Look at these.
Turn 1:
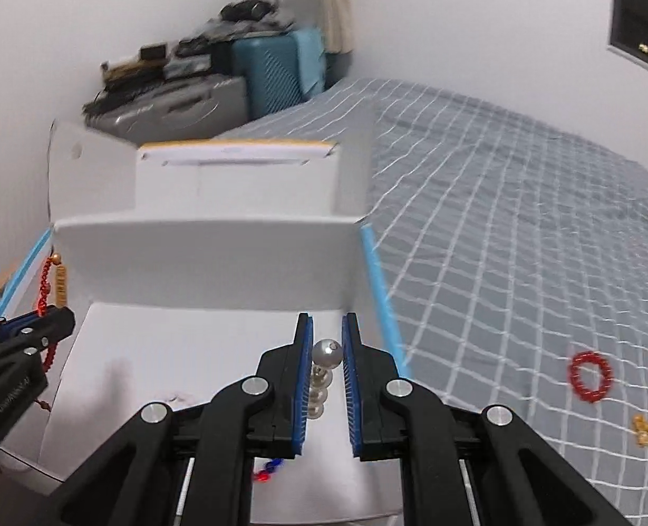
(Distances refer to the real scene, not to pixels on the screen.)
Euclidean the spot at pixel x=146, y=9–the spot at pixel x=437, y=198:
98.7cm.
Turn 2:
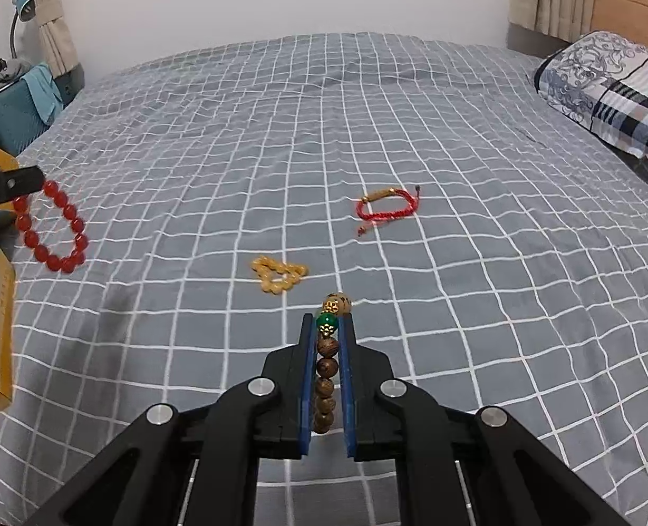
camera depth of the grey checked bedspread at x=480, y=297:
27.3cm.
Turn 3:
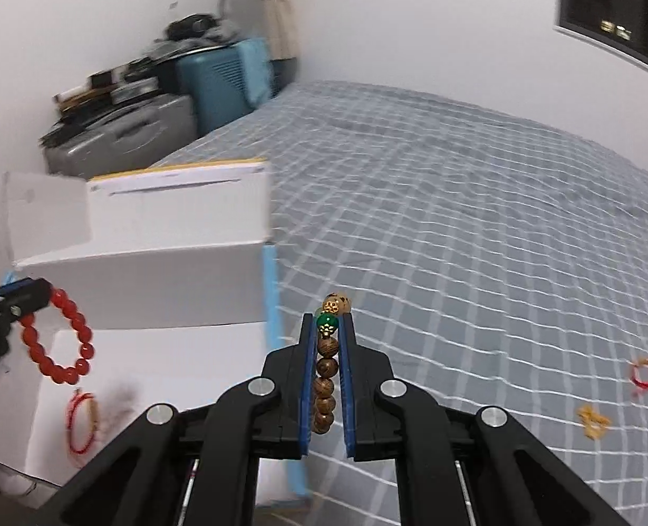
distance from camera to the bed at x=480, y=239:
52.8cm.
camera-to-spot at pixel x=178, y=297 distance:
33.7cm.
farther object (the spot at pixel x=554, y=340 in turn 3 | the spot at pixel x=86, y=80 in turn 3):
The spot at pixel x=86, y=80 in turn 3.
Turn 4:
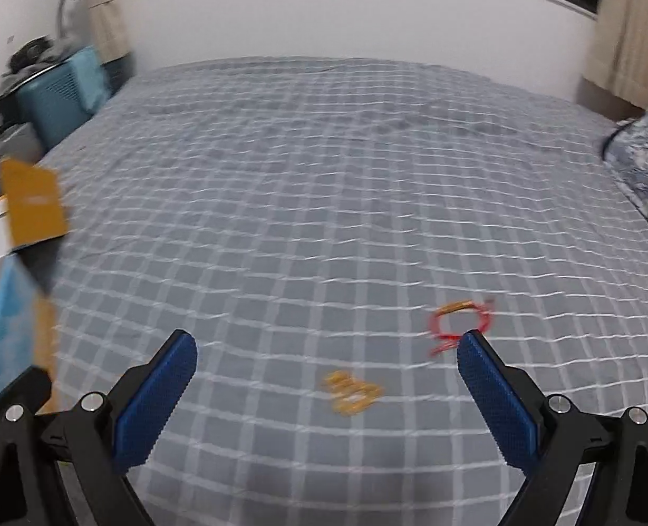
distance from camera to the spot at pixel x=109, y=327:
33.2cm.
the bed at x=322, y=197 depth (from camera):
52.5cm.
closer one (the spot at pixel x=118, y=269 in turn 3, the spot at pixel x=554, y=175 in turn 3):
The spot at pixel x=118, y=269 in turn 3.
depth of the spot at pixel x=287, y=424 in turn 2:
6.7cm.
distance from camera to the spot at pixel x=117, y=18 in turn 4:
77.1cm.
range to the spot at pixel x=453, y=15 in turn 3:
78.2cm.
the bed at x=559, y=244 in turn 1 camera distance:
49.1cm.
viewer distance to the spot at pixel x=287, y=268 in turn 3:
45.2cm.
